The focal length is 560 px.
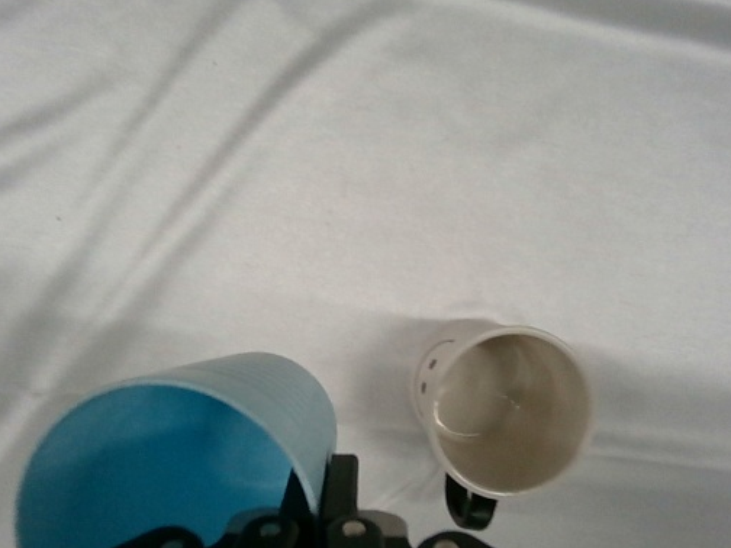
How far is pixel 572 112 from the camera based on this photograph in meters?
0.390

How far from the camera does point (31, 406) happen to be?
36.2 centimetres

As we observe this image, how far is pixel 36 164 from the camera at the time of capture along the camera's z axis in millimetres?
362

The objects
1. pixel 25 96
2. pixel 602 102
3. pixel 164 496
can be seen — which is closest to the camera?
pixel 164 496

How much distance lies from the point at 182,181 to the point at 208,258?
0.053 meters

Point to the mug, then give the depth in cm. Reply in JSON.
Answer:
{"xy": [508, 409], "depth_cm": 38.3}

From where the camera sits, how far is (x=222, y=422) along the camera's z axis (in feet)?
0.676

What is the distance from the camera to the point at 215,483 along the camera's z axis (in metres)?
0.202

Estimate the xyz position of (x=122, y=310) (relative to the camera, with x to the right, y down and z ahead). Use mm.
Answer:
(-160, 25, 367)

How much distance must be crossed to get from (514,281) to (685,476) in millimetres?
190

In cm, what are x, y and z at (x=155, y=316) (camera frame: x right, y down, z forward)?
(-13.8, 2.8, 36.8)

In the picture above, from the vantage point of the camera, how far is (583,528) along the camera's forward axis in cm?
39.3

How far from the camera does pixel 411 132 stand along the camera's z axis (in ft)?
1.251

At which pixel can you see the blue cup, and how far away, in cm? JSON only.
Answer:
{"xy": [170, 458], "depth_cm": 18.9}

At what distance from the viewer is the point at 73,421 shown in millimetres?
147

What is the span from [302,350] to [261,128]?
150 mm

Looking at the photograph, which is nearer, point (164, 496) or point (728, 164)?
point (164, 496)

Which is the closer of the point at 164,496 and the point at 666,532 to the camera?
the point at 164,496

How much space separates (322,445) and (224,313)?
0.224 metres
